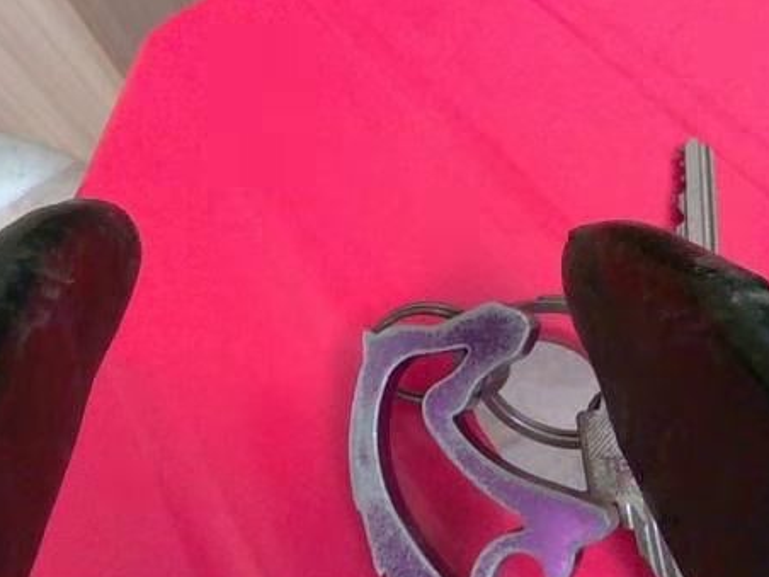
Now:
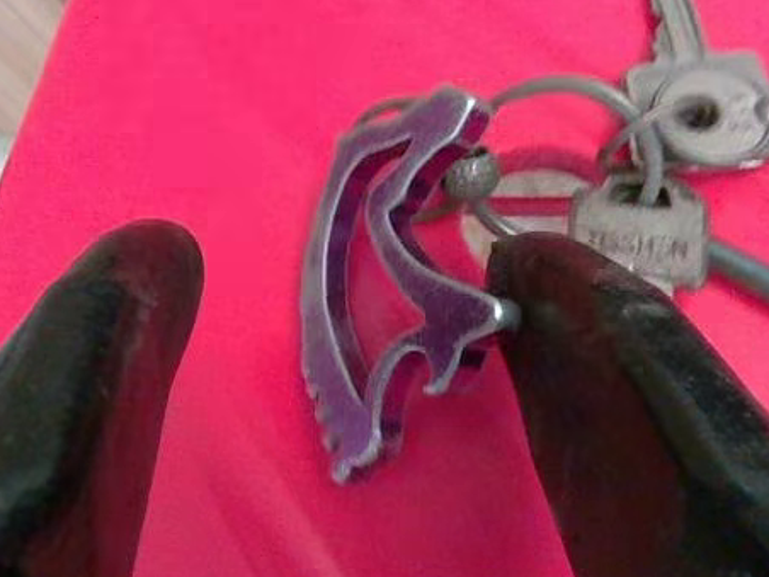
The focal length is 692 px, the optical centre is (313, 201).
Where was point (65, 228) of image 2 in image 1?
hidden
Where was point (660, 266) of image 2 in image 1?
hidden
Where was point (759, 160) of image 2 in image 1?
hidden
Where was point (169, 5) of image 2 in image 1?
[218, 113]
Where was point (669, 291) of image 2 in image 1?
hidden
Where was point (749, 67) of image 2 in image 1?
hidden
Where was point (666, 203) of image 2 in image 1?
hidden
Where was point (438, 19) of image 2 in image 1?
[466, 174]
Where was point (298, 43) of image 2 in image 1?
[336, 174]
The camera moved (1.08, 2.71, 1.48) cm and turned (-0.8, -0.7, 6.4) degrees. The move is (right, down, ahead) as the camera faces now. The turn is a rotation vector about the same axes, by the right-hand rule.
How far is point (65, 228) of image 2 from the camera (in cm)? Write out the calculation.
In image 1: hidden, so can't triangulate
Depth ≈ 16.0 cm
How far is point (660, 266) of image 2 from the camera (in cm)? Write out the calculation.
In image 1: hidden, so can't triangulate
Depth ≈ 10.9 cm
